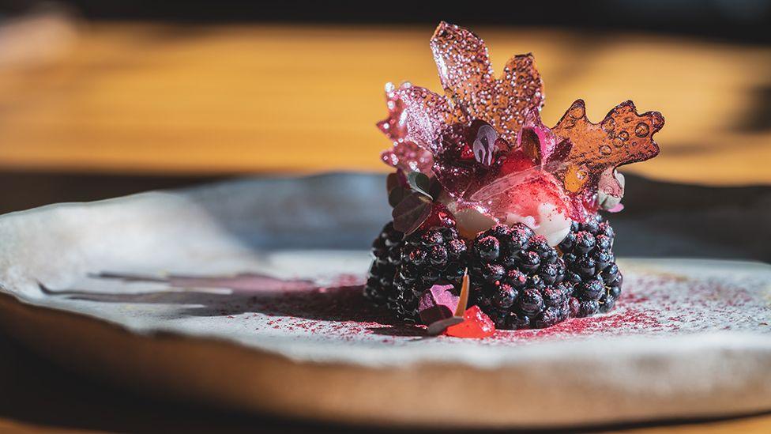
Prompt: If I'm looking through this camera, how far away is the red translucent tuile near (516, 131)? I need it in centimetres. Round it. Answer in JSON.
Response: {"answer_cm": 38}

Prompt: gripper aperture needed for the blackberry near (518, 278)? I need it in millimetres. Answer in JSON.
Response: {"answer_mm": 22}

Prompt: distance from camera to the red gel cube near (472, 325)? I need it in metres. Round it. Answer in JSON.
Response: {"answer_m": 0.35}

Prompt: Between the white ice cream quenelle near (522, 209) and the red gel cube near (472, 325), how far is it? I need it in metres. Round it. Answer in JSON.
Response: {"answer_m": 0.03}

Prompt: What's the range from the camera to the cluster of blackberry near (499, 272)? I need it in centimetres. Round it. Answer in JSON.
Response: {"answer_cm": 36}

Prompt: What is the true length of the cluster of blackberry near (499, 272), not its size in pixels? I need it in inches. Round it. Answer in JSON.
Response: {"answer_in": 2}

